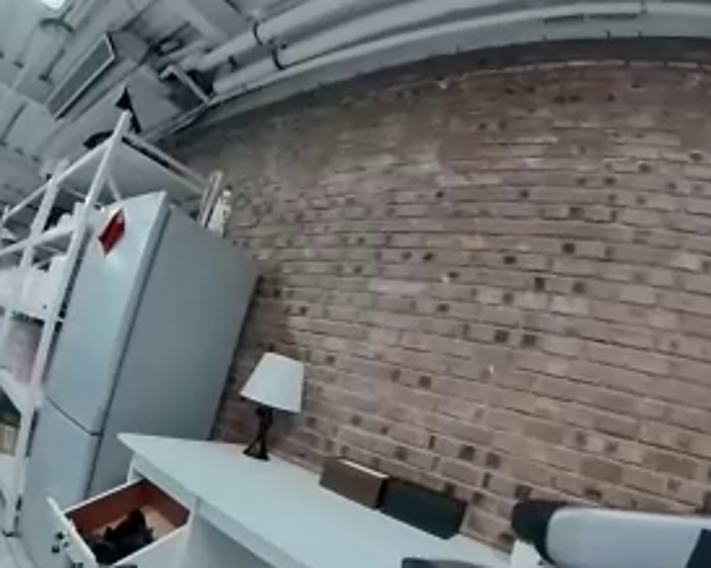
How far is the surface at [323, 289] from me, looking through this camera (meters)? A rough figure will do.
Approx. 1.56m
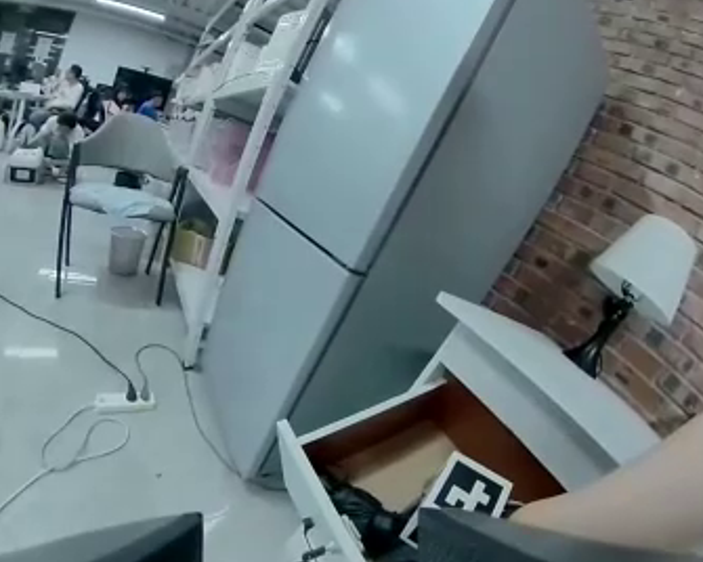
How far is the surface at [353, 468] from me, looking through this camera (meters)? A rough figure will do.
Approx. 0.43m
